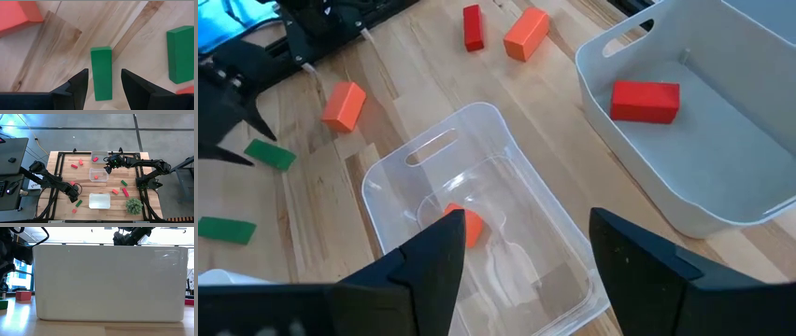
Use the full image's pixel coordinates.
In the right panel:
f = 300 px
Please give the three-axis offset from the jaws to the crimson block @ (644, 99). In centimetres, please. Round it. The move is 13 centimetres right, 2 centimetres up and 20 centimetres forward.
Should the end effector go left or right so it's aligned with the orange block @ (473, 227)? For the orange block @ (473, 227), it's left.
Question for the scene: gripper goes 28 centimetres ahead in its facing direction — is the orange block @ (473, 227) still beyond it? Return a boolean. false
